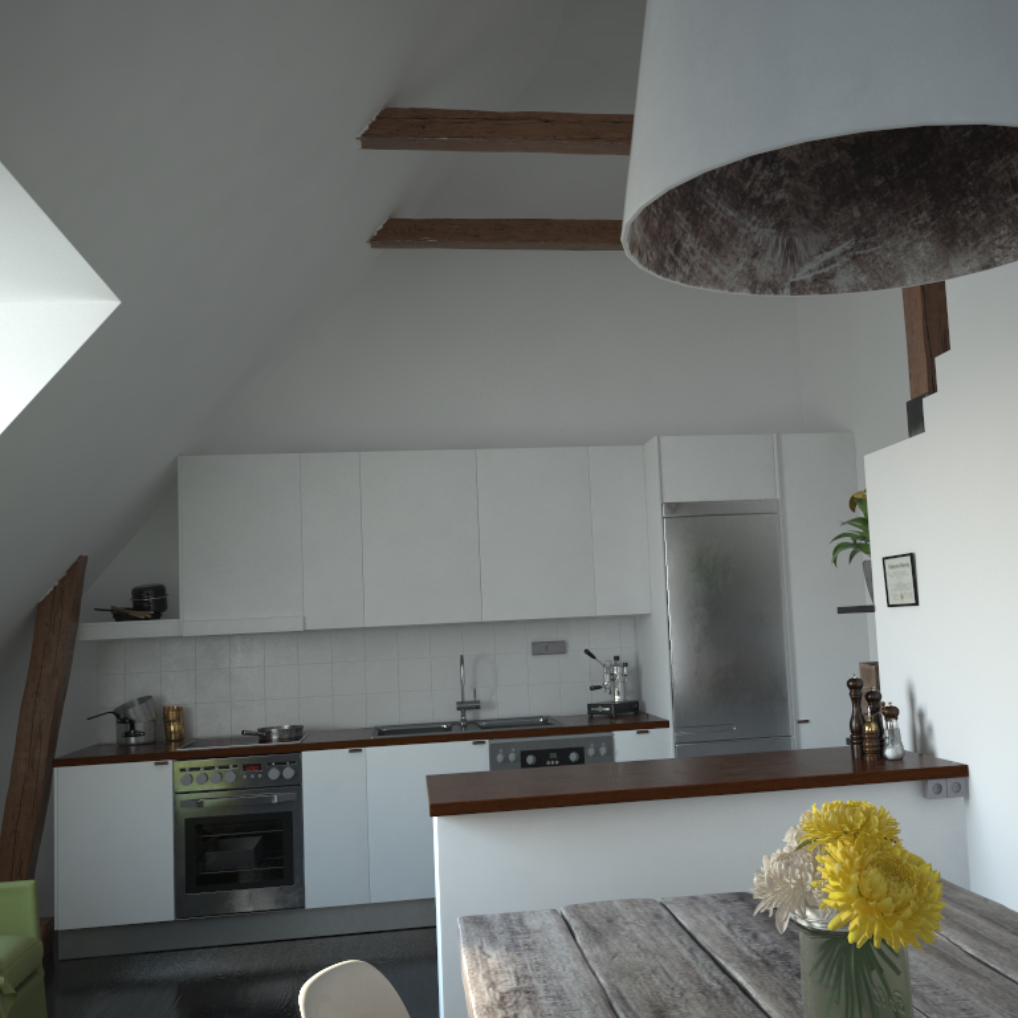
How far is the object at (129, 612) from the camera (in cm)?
598.7
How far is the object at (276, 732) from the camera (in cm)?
597.4
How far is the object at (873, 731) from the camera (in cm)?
396.5
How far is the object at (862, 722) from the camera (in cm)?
405.4
